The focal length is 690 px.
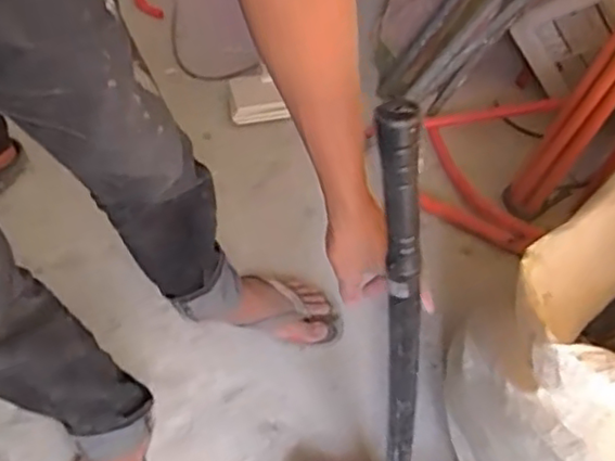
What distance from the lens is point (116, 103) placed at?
63.9 cm

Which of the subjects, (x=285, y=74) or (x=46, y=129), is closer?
(x=285, y=74)

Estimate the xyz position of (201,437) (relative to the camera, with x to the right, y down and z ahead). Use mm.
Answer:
(-148, 288, 955)

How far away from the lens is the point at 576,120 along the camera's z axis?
3.442 ft

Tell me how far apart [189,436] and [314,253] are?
0.360 metres

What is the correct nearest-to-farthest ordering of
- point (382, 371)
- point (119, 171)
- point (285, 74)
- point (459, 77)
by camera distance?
point (285, 74) → point (119, 171) → point (382, 371) → point (459, 77)

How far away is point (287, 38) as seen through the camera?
17.87 inches

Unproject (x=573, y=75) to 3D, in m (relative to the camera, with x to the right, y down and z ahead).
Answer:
(0.483, -0.281, 1.255)

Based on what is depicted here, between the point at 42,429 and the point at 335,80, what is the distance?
71.7cm

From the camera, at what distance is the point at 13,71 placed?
22.49 inches

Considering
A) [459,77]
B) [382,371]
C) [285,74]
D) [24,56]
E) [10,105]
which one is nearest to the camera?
[285,74]

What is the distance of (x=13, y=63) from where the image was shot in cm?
56.3

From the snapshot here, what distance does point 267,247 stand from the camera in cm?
120.0

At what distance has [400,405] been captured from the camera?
25.63 inches

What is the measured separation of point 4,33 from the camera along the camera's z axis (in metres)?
0.536

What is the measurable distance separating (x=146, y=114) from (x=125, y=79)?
0.136 ft

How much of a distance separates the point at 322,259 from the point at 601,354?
2.252 ft

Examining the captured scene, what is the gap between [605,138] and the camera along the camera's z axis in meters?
1.116

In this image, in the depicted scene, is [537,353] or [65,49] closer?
[537,353]

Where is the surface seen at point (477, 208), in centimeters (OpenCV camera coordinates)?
(28.2, -3.5, 114.2)

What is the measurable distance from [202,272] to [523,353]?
48.3 cm

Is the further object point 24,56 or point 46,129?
point 46,129

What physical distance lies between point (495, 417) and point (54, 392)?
0.447 meters
